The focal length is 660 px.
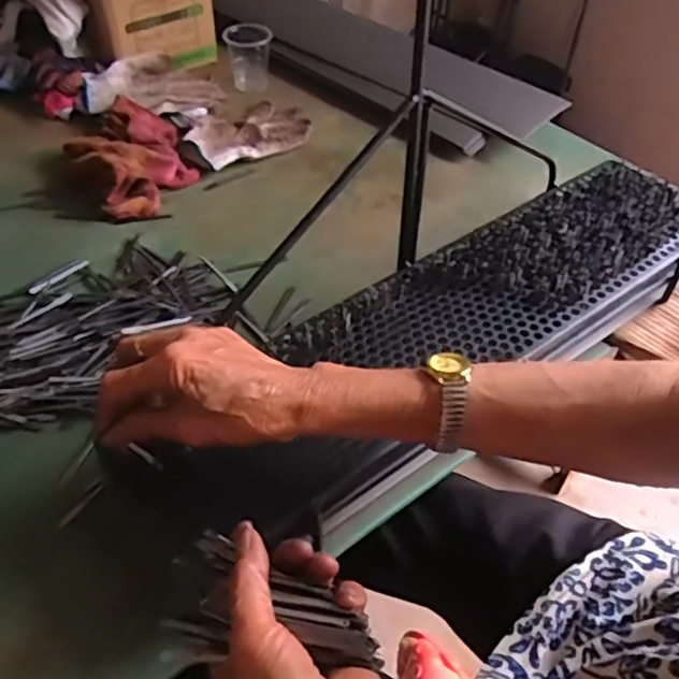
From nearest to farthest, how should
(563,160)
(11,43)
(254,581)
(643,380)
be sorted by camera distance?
(254,581), (643,380), (563,160), (11,43)

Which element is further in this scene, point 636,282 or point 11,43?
point 11,43

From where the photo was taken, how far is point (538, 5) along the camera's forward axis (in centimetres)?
151.7

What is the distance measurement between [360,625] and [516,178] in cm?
64.4

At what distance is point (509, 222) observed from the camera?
0.641m

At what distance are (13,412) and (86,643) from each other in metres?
0.208

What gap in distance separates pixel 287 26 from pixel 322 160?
0.377 m

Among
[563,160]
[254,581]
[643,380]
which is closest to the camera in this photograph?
[254,581]

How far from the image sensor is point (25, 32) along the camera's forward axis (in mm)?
1028

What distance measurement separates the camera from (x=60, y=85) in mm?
905

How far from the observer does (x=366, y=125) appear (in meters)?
0.920

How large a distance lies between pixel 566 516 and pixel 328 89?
2.284 ft

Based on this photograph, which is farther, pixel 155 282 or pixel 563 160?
pixel 563 160

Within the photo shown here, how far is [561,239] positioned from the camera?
61.2 centimetres

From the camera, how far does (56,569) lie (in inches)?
19.29

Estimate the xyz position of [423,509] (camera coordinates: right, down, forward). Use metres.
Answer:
(0.071, 0.143, 0.556)

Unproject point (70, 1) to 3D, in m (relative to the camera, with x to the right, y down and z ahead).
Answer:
(-0.363, -0.456, 0.890)

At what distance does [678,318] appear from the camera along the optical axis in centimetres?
66.1

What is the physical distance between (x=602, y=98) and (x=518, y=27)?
1.137 ft

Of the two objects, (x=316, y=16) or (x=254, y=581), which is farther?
(x=316, y=16)

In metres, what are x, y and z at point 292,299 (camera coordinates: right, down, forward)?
(-0.048, -0.042, 0.681)

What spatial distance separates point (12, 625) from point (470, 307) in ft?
1.395

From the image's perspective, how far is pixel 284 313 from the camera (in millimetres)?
665
